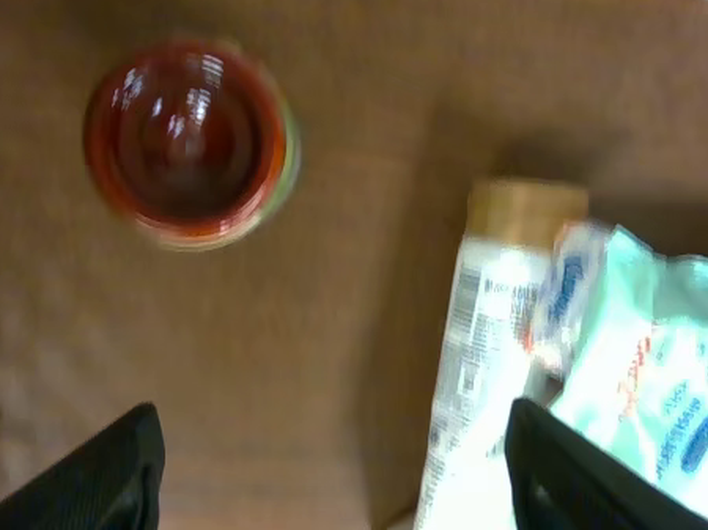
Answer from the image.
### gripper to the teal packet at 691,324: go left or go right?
right

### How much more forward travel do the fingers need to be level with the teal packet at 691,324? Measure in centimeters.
roughly 7.3 cm

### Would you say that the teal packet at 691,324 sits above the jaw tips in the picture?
yes

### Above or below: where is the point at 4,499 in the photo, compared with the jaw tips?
below

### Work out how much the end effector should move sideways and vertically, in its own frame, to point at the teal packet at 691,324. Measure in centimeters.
right by 12.1 cm / down by 2.7 cm

